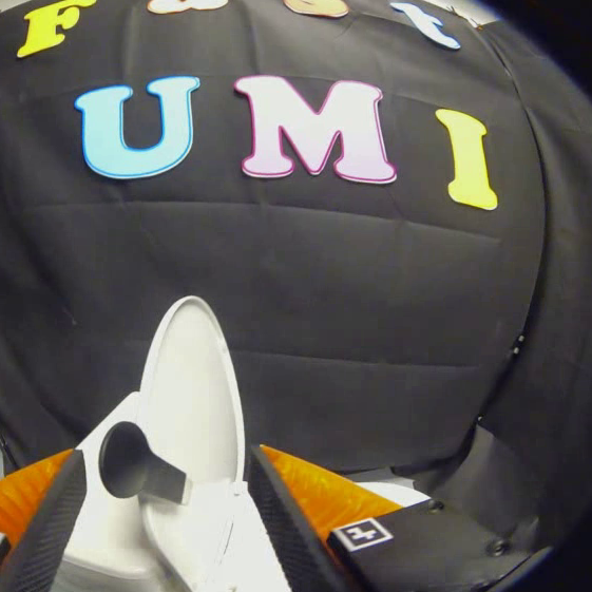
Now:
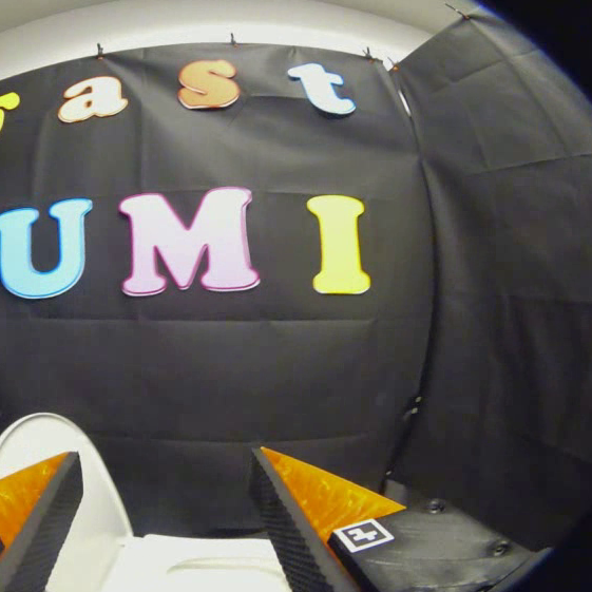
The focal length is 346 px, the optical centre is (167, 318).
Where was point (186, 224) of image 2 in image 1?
[315, 108]
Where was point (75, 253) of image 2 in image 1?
[182, 129]
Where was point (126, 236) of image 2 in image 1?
[244, 114]
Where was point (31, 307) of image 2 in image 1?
[122, 190]
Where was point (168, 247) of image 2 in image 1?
[295, 129]
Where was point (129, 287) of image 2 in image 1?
[250, 167]
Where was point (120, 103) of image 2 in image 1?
[220, 0]
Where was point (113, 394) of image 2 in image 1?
[224, 295]
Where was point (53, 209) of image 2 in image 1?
[151, 86]
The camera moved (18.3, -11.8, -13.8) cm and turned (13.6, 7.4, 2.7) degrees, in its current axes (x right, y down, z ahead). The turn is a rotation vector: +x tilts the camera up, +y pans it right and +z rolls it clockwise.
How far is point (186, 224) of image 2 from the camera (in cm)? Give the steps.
Match in image 1: (315, 108)
Lens distortion: too large to triangulate
Depth by eye ≈ 90.7 cm
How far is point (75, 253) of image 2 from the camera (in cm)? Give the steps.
Match in image 1: (182, 129)
Lens distortion: too large to triangulate
Depth by eye ≈ 95.2 cm
